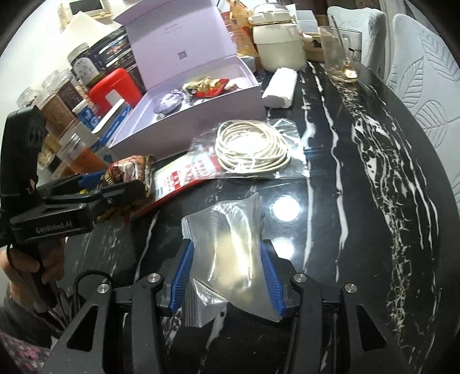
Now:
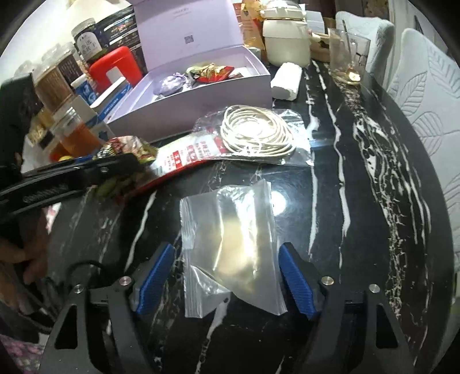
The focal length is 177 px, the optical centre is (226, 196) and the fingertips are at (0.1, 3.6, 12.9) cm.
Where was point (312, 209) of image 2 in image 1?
[308, 222]
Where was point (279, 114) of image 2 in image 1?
[273, 124]
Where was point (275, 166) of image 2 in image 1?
[270, 180]
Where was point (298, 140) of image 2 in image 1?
[293, 150]
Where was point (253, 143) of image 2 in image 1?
[246, 159]
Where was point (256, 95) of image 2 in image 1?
[250, 107]
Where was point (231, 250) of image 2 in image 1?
[226, 262]
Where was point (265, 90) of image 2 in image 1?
[257, 102]
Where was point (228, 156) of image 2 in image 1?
[222, 174]
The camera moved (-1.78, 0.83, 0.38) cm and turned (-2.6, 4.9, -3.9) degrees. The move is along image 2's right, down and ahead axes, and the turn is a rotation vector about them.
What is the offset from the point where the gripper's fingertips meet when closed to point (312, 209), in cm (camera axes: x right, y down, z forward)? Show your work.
In image 1: (308, 222)
Lens distortion: small
With the camera's turn undone = (308, 222) rotated by (2.6, -4.9, 3.9) degrees = (288, 218)
Parallax in x = 288 - 312 = -24 px
Pixels from centre = 288 - 226 = 62 px
Depth = (focal length * move right - pixels from centre * move ahead) / parallax = (177 * (-1.78) - 62 * 0.38) / (-24) = (-315.06 - 23.56) / (-24) = -338.62 / (-24) = 14.1 cm
Right of the camera ~ 7.5 cm
Down from the camera ~ 1.1 cm
Offset = (right, down, depth) - fingertips = (7.5, 1.1, 14.1) - (0.1, 3.6, 12.9) = (7.4, -2.5, 1.2) cm
Is that point where the fingertips would close? no
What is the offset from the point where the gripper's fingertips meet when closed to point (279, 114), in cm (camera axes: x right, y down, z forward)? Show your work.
In image 1: (273, 124)
Lens distortion: too large to triangulate
Depth ~ 18.2 cm
Right of the camera ~ 6.1 cm
Down from the camera ~ -9.5 cm
Offset = (right, down, depth) - fingertips = (6.1, -9.5, 18.2) - (0.1, 3.6, 12.9) = (6.0, -13.1, 5.3) cm
Is that point where the fingertips would close? no
